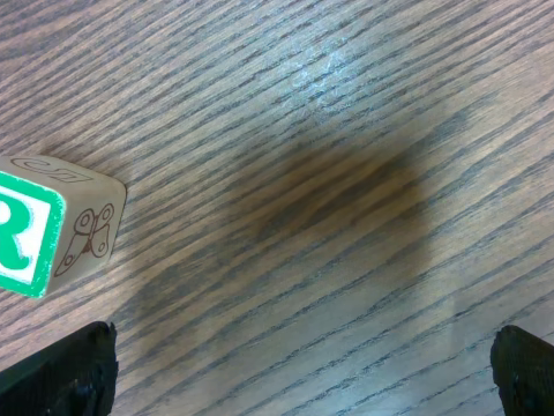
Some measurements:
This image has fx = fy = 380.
**Question:** You're trying to reach the cube near (34, 207). Move left or right?
**Answer:** left

**Question:** According to the camera on the gripper, do we move up or down to point at the cube near (34, 207)?
**Answer:** up

**Question:** how much further forward from the fingertips to the cube near (34, 207)
Answer in m. Just the number.
**Answer:** 0.012

